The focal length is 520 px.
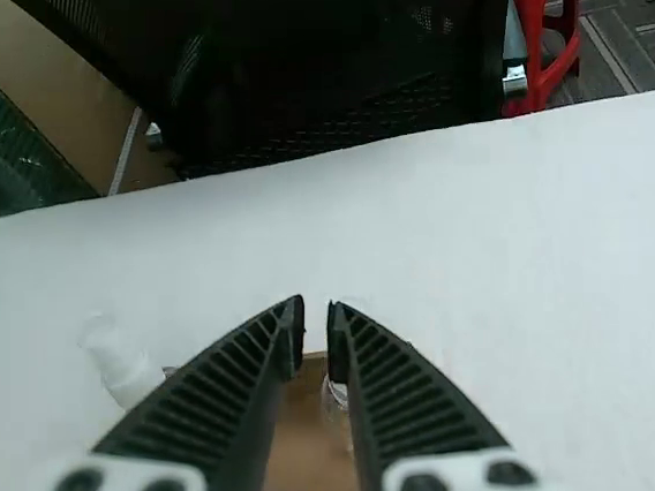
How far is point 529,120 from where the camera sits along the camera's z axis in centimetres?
45.3

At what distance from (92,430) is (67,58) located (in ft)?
4.379

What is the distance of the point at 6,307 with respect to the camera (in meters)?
0.455

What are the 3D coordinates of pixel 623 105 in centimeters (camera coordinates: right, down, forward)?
(25.1, -11.9, 43.8)

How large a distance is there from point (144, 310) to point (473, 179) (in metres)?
0.287

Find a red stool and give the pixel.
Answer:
(543, 30)

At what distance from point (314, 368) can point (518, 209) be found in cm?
20.1

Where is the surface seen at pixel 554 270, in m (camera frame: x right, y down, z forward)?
(0.156, 0.017, 0.358)

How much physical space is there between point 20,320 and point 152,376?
0.269m

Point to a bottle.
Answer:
(336, 398)

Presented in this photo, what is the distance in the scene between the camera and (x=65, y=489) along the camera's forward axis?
7.4cm

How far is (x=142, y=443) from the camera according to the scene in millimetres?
86

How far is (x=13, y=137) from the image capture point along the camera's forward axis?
121.7 centimetres

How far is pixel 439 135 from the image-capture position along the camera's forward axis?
0.467 metres

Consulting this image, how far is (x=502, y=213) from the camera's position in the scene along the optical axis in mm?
398

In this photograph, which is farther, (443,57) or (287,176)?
(443,57)

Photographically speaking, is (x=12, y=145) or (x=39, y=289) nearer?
(x=39, y=289)

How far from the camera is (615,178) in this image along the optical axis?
0.394 m
